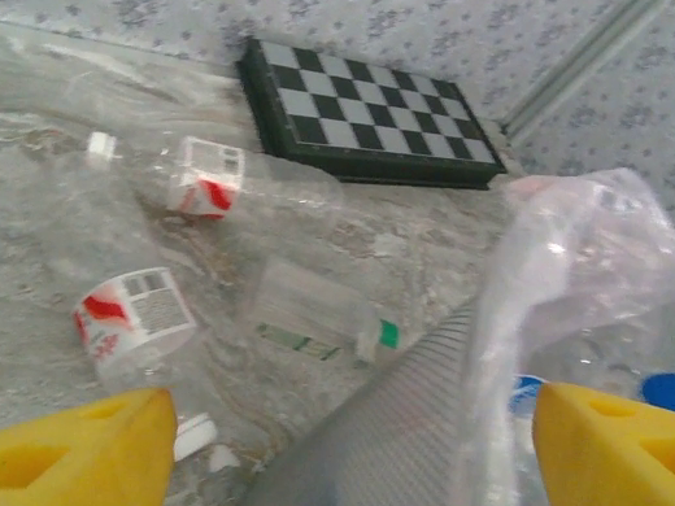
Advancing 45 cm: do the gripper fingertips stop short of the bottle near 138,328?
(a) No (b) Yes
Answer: (a)
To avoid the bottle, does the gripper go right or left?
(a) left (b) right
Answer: (b)
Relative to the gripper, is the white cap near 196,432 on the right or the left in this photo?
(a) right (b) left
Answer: (b)
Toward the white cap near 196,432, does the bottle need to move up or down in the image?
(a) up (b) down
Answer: (b)
